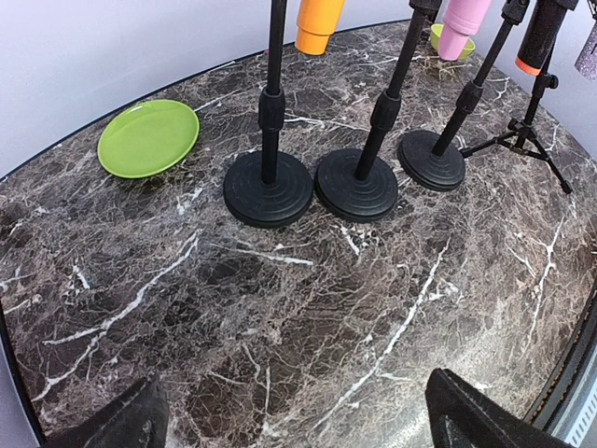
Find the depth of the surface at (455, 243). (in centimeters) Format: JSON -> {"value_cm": 37.6}
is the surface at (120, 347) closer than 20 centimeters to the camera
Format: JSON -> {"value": false}
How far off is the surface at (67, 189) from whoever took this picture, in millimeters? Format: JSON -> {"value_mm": 372}
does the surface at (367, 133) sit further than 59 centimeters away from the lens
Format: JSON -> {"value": false}
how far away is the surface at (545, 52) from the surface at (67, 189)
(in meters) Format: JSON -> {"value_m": 0.621}
